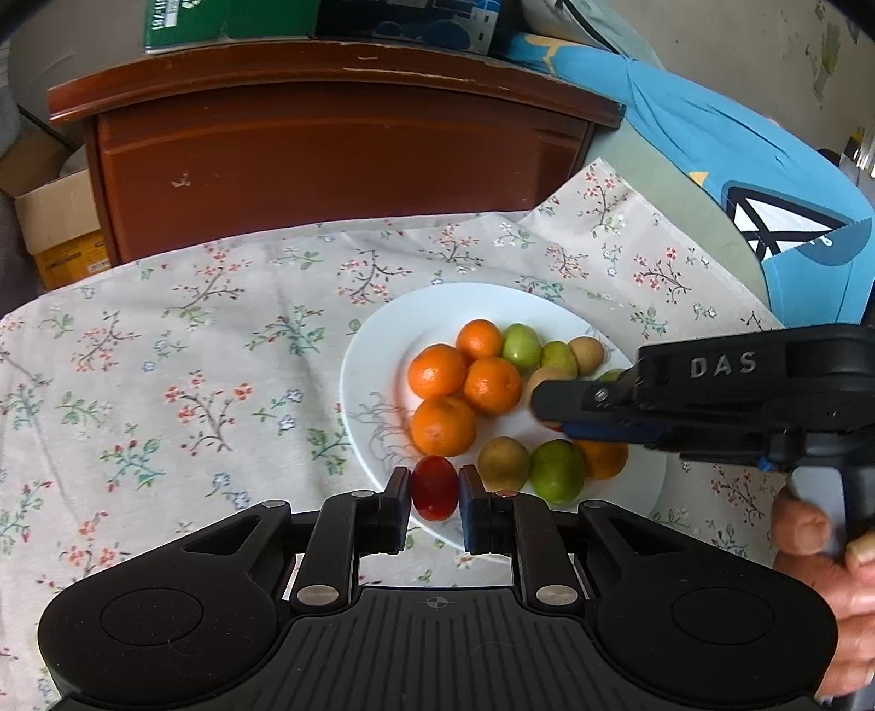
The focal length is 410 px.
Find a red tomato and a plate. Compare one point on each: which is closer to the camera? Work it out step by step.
Red tomato: pixel (436, 479), depth ≈ 14.4 cm
Plate: pixel (378, 401), depth ≈ 21.8 cm
Compare the depths: 14.4 < 21.8
Closer: red tomato
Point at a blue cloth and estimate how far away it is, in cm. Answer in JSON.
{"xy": [739, 156], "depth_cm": 24.0}
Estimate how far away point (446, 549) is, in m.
0.183
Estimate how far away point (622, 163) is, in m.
0.356
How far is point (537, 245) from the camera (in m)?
0.379
